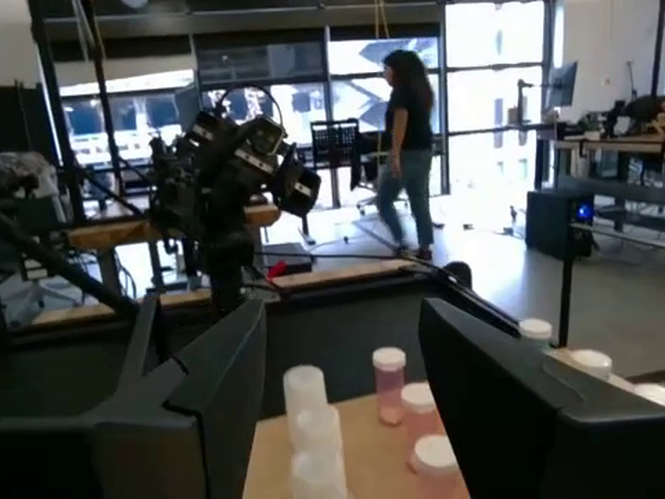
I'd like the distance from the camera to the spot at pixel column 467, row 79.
412.7 centimeters

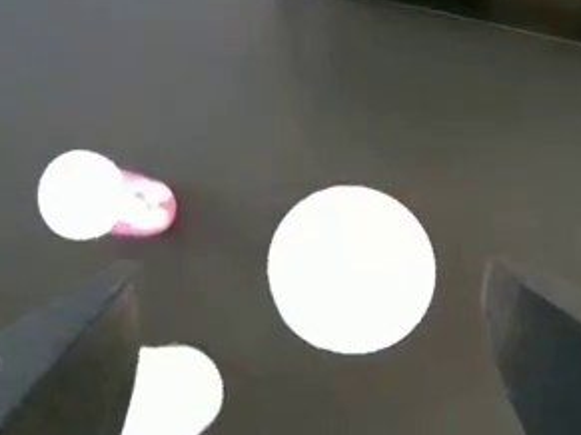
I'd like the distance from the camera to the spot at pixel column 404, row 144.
24.3 centimeters

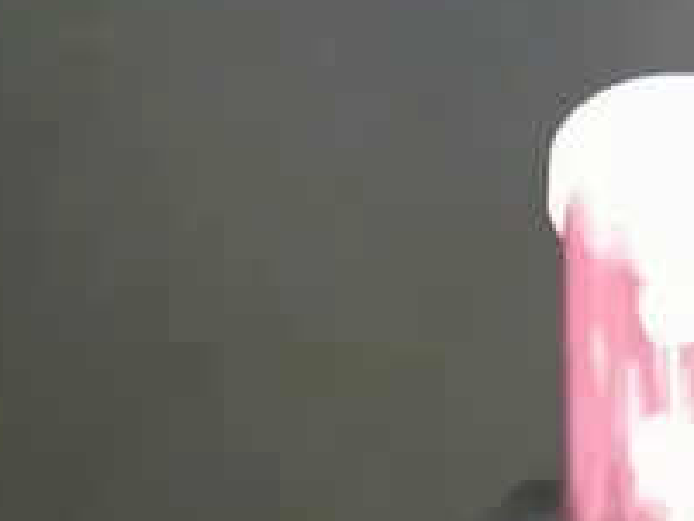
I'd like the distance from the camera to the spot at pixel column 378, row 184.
22.7 centimeters

